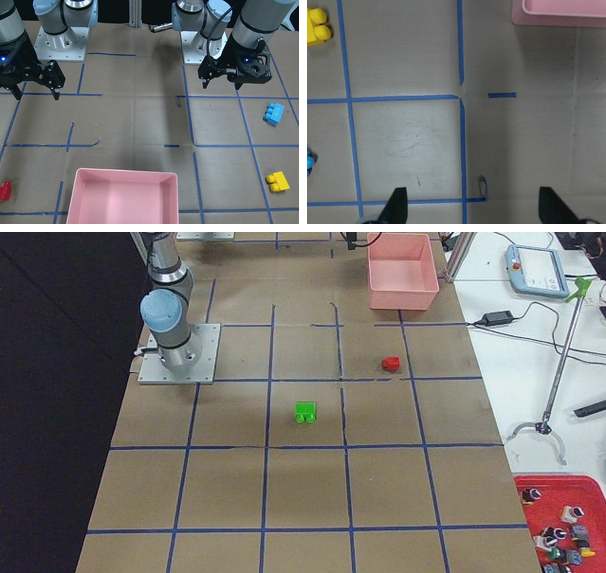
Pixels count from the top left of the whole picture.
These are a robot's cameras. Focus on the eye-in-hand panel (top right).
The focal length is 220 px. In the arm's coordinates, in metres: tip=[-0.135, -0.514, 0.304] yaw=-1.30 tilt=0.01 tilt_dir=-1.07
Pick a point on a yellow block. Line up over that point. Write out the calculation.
Yellow block: pixel (316, 26)
Going straight down, the gripper lands at: (462, 123)
Gap right in the picture ~ -0.279 m
Gap up in the picture ~ 0.202 m
Picture right, in the arm's axes = (cos(yaw), sin(yaw)) = (cos(-1.30), sin(-1.30)) = (0.267, -0.964)
Picture up, in the arm's axes = (-sin(yaw), cos(yaw)) = (0.964, 0.267)
Move = gap right * picture right + gap up * picture up = -0.279 * (0.267, -0.964) + 0.202 * (0.964, 0.267) = (0.120, 0.323) m
New position = tip + move = (-0.135, -0.514) + (0.120, 0.323) = (-0.015, -0.191) m
Length of the move = sqrt(0.120**2 + 0.323**2) = 0.345 m
Lined up before moving (within 0.02 m)? 0.345 >= 0.02, so no
